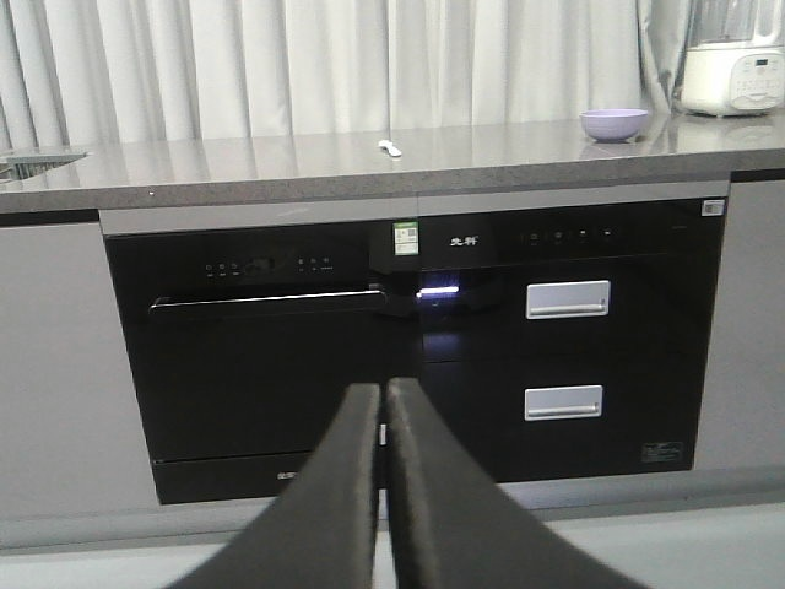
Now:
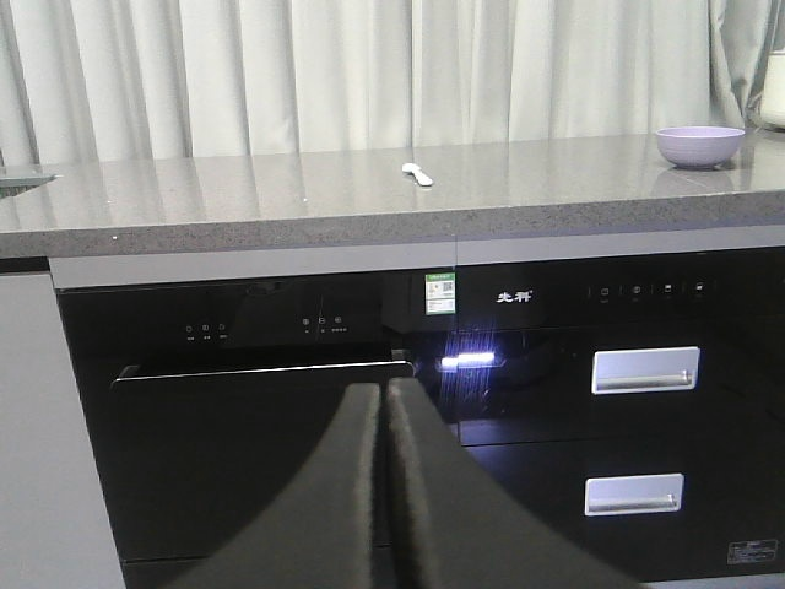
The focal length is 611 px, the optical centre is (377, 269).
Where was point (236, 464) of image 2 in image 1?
[245, 379]
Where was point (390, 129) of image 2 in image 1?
[370, 115]
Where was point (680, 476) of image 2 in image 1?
[600, 388]
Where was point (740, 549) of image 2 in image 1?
[652, 449]
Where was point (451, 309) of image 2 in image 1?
[415, 251]
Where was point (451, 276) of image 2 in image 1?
[415, 224]
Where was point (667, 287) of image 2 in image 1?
[582, 233]
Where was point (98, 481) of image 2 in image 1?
[135, 393]
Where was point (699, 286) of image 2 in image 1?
[607, 232]
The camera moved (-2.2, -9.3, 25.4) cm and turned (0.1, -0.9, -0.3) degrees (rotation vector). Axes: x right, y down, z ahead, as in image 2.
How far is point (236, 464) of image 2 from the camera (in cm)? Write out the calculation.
Match in image 1: (245, 379)
Lens distortion: small
Without the rotation = (245, 379) rotated by (-0.1, 0.9, 0.3) degrees = (254, 379)
Disparity in y = 379 - 464 = -85 px
Pixels from centre = 379 - 269 = 110 px
Depth = (focal length * move down - pixels from centre * move ahead) / disparity = (611 * (-9.3) - 110 * 25.4) / (-85) = (-5682.3 - 2794) / (-85) = -8476.3 / (-85) = 99.7 cm
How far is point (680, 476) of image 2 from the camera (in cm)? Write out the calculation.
Match in image 1: (600, 388)
Lens distortion: small
Without the rotation = (600, 388) rotated by (-0.1, 0.9, 0.3) degrees = (610, 391)
Disparity in y = 391 - 476 = -85 px
Pixels from centre = 391 - 269 = 122 px
Depth = (focal length * move down - pixels from centre * move ahead) / disparity = (611 * (-9.3) - 122 * 25.4) / (-85) = (-5682.3 - 3098.8) / (-85) = -8781.1 / (-85) = 103.3 cm
